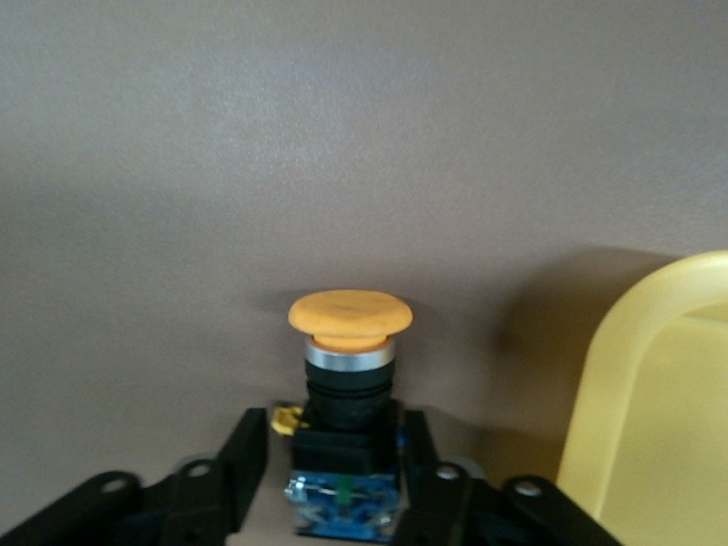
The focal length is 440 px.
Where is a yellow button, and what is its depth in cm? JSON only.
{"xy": [347, 321], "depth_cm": 13.1}
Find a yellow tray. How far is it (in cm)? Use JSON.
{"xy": [645, 454], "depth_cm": 15.7}
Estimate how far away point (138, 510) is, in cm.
10.6
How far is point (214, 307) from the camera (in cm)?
16.6
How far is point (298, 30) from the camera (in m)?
0.148
